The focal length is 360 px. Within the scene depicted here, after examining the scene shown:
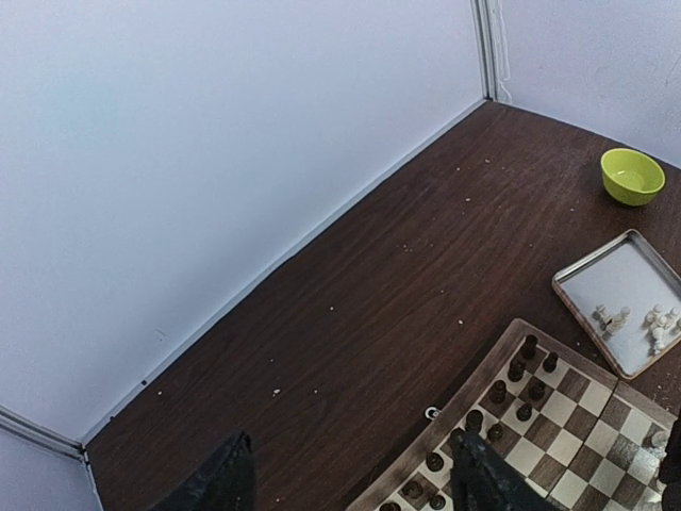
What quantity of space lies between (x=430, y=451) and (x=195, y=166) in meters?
0.45

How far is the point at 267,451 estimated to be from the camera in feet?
1.28

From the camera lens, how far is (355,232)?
586 mm

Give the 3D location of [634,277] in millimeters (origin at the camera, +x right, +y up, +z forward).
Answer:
(385, -15, 380)

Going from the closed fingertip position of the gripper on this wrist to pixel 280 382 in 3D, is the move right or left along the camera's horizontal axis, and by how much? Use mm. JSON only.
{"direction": "left", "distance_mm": 93}

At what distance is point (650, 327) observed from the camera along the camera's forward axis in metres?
0.33

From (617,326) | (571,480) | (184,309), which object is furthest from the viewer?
(184,309)

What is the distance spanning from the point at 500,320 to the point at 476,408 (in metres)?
0.12

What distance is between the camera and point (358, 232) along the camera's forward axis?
58.4 centimetres

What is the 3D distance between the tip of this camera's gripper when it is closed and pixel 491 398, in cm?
29.1

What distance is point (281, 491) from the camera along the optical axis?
35.5 cm

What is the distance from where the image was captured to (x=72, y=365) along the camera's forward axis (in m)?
0.43

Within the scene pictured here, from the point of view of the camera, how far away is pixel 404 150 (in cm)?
69.3

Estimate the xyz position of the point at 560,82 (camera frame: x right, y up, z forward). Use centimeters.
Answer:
(46.0, 40.2, 62.3)

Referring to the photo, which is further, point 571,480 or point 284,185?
point 284,185

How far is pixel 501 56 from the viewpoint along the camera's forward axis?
27.22 inches

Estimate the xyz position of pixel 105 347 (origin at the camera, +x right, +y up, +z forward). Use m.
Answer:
(-0.380, -0.126, 0.459)

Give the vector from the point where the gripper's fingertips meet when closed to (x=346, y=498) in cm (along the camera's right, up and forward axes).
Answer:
(-0.5, -19.9, 24.0)

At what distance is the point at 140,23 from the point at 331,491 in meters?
0.58

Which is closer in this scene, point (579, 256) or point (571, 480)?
point (571, 480)

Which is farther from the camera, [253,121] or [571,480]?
[253,121]

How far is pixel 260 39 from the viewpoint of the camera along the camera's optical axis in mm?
412

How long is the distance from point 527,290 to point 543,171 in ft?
0.84

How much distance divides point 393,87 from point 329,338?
45.2 centimetres

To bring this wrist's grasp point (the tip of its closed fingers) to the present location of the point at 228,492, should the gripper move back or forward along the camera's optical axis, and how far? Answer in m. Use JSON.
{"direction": "back", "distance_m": 0.021}

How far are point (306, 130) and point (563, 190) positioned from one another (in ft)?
1.41

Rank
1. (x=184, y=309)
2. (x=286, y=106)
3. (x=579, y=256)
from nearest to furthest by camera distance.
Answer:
(x=579, y=256)
(x=286, y=106)
(x=184, y=309)
